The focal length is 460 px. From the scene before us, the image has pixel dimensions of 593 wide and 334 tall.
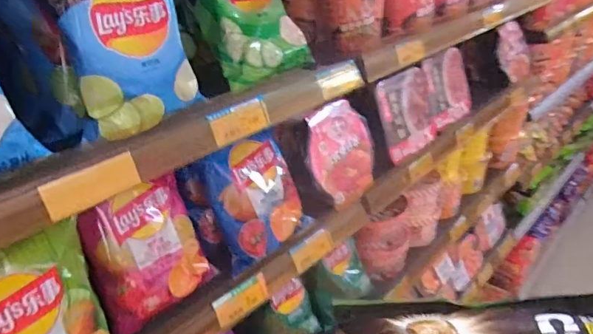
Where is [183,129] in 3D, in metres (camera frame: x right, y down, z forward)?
(-0.130, -0.043, 0.527)

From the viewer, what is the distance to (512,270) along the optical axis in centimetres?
156.7

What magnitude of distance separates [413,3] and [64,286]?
68.8 cm

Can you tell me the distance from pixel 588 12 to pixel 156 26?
1.499 meters

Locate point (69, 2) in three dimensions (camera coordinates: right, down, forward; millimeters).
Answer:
(-205, -149, 416)

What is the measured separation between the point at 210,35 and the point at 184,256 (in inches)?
11.82

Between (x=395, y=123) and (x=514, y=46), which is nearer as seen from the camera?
(x=395, y=123)

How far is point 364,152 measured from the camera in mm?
822

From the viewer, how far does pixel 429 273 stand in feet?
3.702

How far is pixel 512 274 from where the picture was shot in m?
1.572

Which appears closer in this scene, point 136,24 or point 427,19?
point 136,24

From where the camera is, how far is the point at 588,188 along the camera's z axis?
215.3 centimetres

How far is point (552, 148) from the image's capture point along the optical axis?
5.355ft

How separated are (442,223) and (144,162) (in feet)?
2.760

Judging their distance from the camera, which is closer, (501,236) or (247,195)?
(247,195)

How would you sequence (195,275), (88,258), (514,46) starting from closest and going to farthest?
(88,258) → (195,275) → (514,46)

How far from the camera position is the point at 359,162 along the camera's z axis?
2.660 feet

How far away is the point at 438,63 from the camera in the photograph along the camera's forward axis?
1.002m

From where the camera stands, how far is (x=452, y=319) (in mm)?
208

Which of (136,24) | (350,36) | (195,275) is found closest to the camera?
(136,24)

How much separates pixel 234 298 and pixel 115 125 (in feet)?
0.952

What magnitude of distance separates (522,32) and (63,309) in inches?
50.37

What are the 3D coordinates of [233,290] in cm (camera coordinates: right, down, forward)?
(-8.6, 16.9, 62.5)
